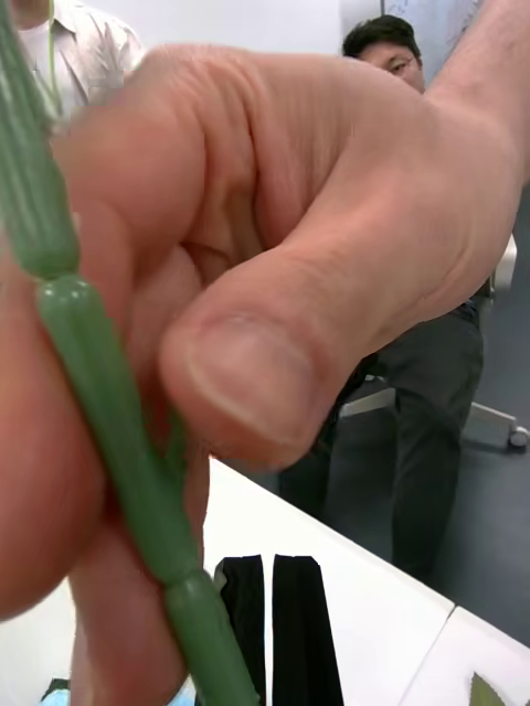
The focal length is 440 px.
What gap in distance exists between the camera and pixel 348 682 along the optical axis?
33.2cm

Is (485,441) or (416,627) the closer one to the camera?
(416,627)

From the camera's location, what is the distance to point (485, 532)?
1228 mm

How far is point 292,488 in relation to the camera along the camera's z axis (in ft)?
3.862

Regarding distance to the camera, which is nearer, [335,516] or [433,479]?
[433,479]

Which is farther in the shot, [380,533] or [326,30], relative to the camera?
[326,30]

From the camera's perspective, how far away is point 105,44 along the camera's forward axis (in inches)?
46.25

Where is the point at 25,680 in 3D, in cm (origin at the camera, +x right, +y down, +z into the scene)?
(-20.5, 28.7, 37.8)

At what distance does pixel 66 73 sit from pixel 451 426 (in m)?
1.347

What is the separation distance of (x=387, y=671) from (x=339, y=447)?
1.271 metres

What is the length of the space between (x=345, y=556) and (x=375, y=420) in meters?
1.302

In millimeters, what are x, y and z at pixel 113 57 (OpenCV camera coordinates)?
(-406, -825, 1191)

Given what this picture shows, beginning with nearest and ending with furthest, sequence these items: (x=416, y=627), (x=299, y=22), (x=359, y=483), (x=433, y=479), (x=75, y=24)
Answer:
(x=416, y=627) < (x=433, y=479) < (x=75, y=24) < (x=359, y=483) < (x=299, y=22)

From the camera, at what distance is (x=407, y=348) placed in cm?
109.9

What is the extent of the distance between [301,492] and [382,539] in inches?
11.62

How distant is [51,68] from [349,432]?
147.0 centimetres

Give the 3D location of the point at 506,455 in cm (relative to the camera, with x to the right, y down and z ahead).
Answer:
(82.5, 33.7, 144.0)

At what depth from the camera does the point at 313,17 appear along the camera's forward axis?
205.9 centimetres

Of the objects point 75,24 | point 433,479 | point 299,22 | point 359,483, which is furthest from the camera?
point 299,22

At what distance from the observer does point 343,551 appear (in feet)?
1.408

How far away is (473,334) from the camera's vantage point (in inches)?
44.00

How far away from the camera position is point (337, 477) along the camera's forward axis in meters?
1.471

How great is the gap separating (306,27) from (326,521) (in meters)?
2.196
